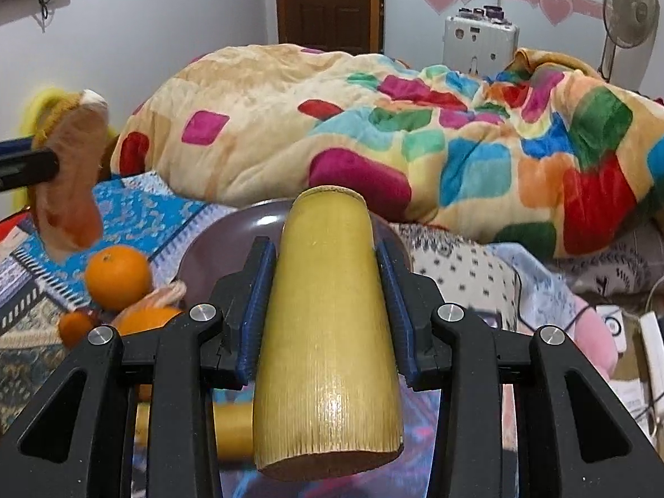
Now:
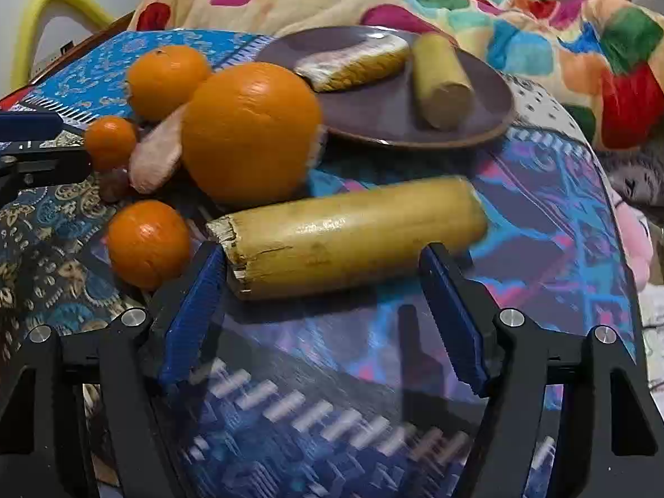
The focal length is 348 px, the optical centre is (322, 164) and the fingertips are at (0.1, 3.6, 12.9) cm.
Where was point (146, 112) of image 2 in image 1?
[101, 305]
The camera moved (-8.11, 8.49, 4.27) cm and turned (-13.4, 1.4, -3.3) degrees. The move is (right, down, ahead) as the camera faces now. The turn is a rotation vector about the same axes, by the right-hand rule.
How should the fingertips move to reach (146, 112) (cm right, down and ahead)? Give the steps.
Same point in image 1: (101, 305)
Lens distortion: too large to triangulate
Estimated depth ≈ 20.3 cm
Right of the camera ≈ -11.4 cm
Down from the camera ≈ -3.4 cm
Offset = (right, down, depth) - fingertips = (-11.4, -3.4, 20.3) - (0.1, 3.6, 12.9) = (-11.5, -7.0, 7.4) cm
Between the fingers? no
